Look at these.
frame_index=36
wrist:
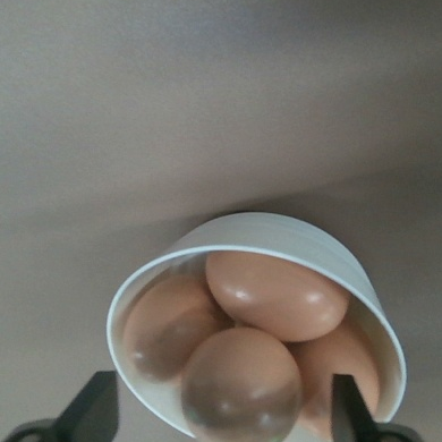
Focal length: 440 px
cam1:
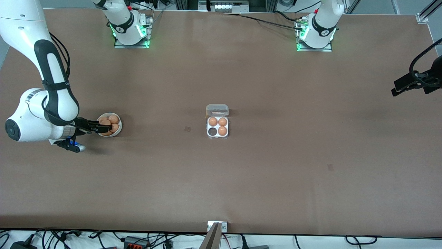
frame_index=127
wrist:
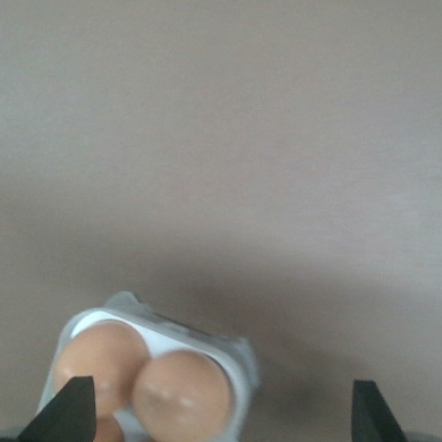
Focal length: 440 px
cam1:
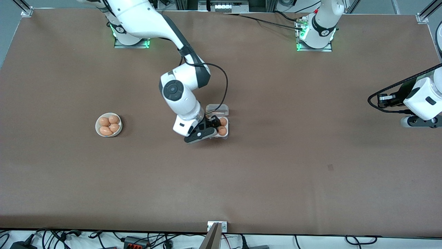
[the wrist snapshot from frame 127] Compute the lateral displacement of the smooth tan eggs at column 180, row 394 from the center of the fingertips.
left by 2.2cm
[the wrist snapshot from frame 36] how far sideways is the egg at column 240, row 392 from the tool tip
right by 0.5cm
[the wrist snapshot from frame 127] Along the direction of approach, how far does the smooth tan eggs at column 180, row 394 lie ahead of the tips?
2.4cm
